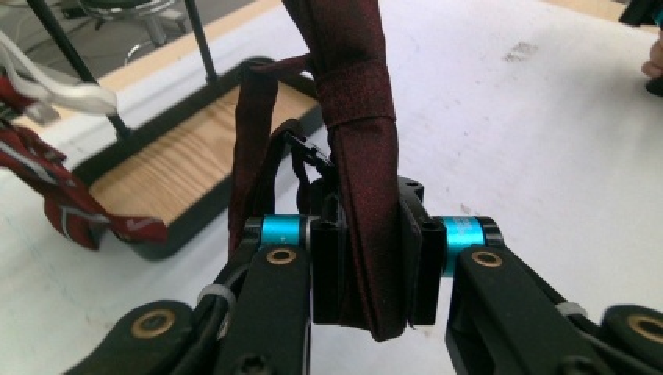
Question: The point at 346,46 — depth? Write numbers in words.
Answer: Three inches

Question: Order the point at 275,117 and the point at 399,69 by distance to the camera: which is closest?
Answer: The point at 275,117

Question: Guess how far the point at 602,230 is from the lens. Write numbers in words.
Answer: Ten inches

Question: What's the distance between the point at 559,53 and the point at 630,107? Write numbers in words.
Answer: Four inches

